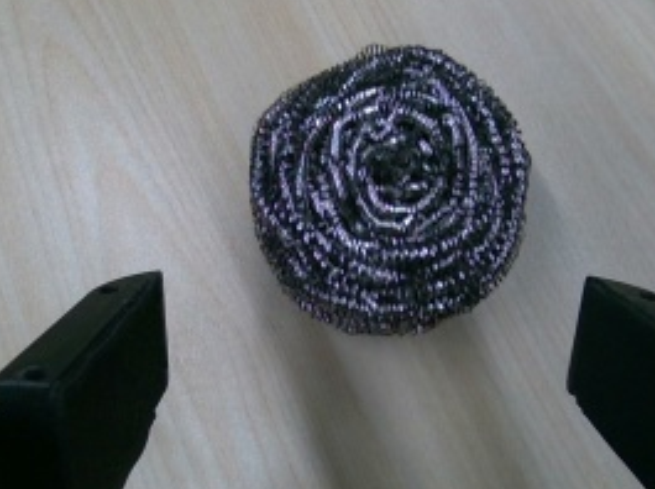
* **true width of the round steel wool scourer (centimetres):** 5.6
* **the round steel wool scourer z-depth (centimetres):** 10.2
